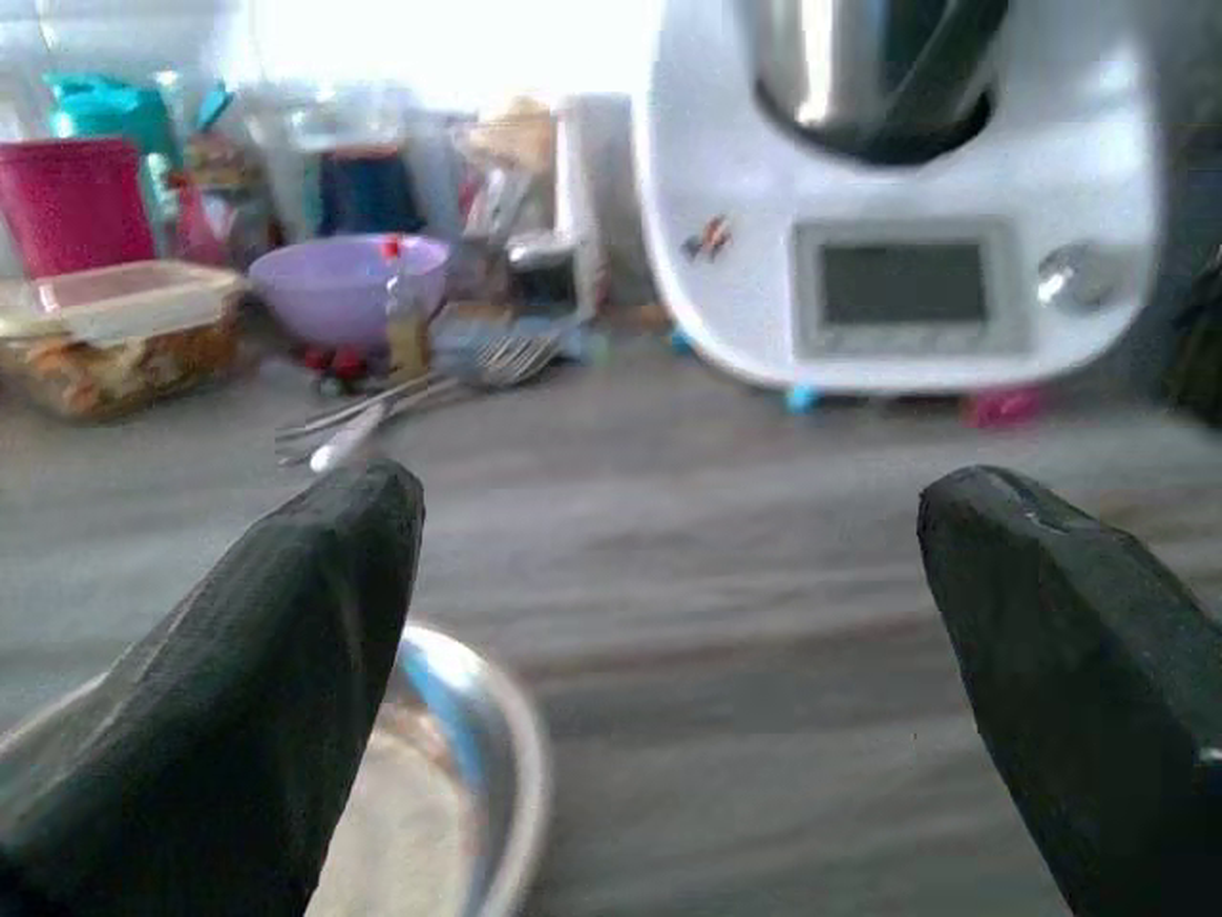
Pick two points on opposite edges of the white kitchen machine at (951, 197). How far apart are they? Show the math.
True size ≈ 28.6 cm
Edges: (642, 197), (1163, 197)
Size in pixels = 1163 − 642 = 521 px
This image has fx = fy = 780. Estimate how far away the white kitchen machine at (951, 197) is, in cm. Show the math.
Depth = focal length × true size / size in pixels = 780 × 28.6 / 521 = 42.8 cm
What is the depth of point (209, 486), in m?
0.374
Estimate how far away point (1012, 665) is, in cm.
7.9
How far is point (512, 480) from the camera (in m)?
0.368
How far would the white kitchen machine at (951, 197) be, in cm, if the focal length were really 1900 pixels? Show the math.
Depth = focal length × true size / size in pixels = 1900 × 28.6 / 521 = 104.3 cm
